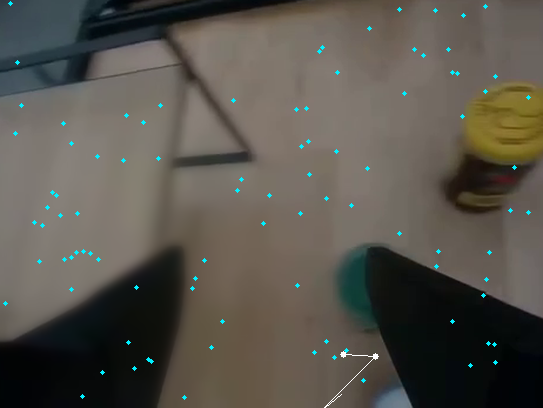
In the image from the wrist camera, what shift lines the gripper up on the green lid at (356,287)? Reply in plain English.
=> Move 0.052 meters right and 0.060 meters down.
